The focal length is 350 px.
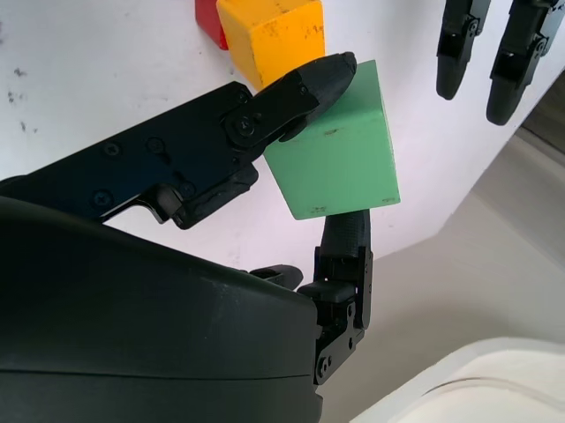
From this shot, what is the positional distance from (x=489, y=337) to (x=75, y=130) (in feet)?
3.815

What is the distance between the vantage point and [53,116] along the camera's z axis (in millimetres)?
260

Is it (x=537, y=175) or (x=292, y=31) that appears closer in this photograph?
(x=292, y=31)

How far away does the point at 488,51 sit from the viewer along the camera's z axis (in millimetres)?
471

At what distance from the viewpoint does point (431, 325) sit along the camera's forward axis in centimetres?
103.6

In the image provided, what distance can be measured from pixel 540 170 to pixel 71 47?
1.902 meters

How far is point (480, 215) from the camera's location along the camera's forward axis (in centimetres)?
138.5

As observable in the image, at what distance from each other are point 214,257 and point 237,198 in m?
0.117

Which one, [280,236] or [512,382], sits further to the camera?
[512,382]

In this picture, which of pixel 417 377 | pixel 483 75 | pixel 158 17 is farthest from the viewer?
pixel 417 377

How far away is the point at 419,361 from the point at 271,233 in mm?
695

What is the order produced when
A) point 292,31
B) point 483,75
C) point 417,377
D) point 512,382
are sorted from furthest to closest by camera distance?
point 512,382 → point 417,377 → point 483,75 → point 292,31

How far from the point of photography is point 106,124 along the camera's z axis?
284 mm

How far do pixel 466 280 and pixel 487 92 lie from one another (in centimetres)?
79.8

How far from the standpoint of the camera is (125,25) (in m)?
0.240

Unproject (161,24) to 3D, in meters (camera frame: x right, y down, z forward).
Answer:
(-0.093, -0.137, 0.251)

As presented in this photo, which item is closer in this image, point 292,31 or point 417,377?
point 292,31

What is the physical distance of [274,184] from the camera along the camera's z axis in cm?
44.7

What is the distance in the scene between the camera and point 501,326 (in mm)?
1056

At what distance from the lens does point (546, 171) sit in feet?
5.243

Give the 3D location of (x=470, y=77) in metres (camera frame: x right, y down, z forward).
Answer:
(0.260, -0.193, 0.494)

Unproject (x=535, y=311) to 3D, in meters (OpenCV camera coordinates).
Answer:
(0.787, 0.318, 1.102)

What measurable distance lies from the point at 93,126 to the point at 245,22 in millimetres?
167
